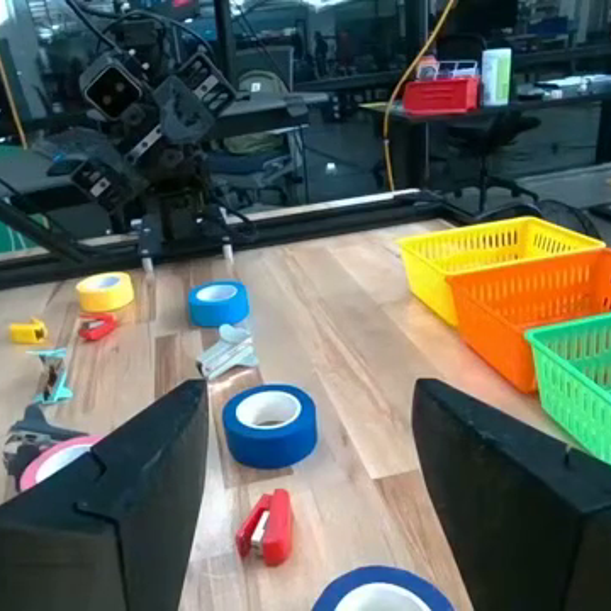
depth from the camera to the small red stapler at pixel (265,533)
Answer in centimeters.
about 28.2 centimeters
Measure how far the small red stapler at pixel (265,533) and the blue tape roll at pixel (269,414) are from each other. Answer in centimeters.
about 10.0 centimeters
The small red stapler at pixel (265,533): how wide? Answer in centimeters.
about 2.7 centimeters
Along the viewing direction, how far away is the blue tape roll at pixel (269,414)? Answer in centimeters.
about 37.2 centimeters
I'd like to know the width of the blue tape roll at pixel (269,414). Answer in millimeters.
about 59 millimeters
